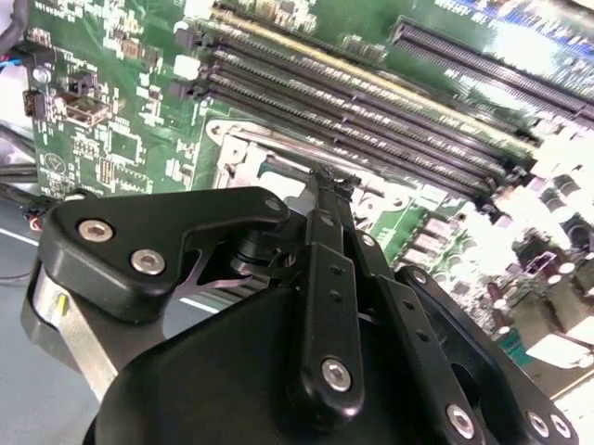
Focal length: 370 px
Q1. Which of the point at (525, 341) or the point at (539, 407) is the shorter distance from the camera?
1: the point at (525, 341) 2: the point at (539, 407)
A1. 2

Q2. So how far is the point at (451, 241) from the point at (539, 407)?
1: 2 inches 2: 4 inches
A2. 2

Q3. I want to know how far the point at (161, 197) is from the camera.
1: 4 inches 2: 3 inches 3: 5 inches
A3. 1

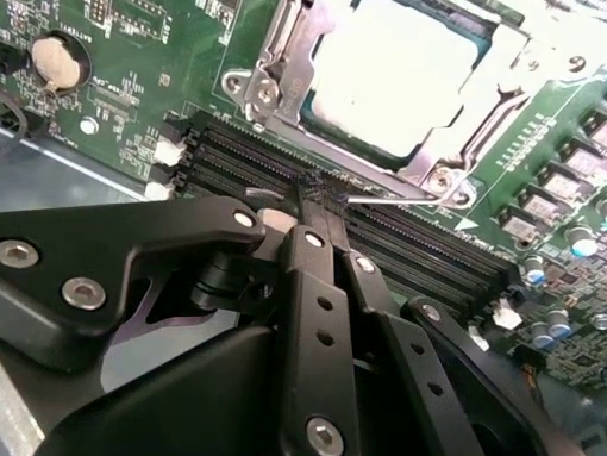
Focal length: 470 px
Q4. Which of the point at (461, 25) or the point at (449, 263) is the shorter distance from the camera?
1: the point at (449, 263) 2: the point at (461, 25)
A4. 2

Q5. So how far is the point at (275, 274) from the point at (505, 119)?
1: 8 inches 2: 4 inches 3: 5 inches
A5. 2

Q6. I want to know how far the point at (133, 267) is from the camera.
1: 3 inches 2: 8 inches 3: 5 inches 4: 2 inches
A6. 1

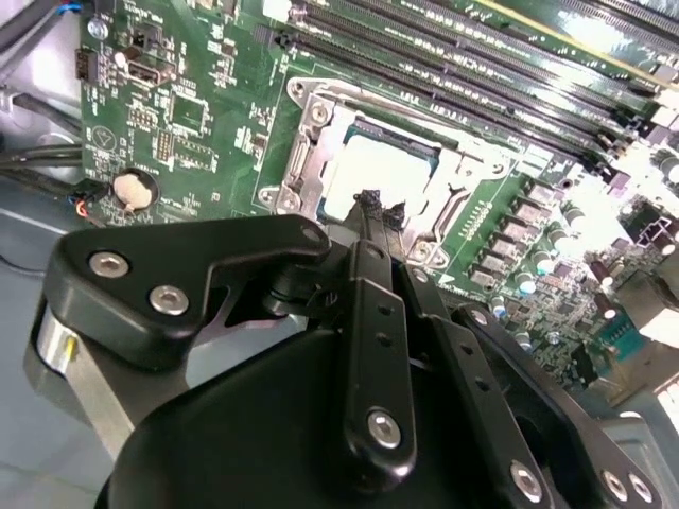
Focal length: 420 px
Q7. Which of the point at (591, 435) or the point at (603, 349) is the shorter distance from the camera?
1: the point at (603, 349) 2: the point at (591, 435)
A7. 2

Q8. So how far is the point at (334, 357) from the point at (255, 82)?
1: 6 inches 2: 4 inches
A8. 1

Q9. I want to know how far the point at (255, 82) is from the camera.
1: 31 inches 2: 3 inches 3: 7 inches 4: 15 inches
A9. 3

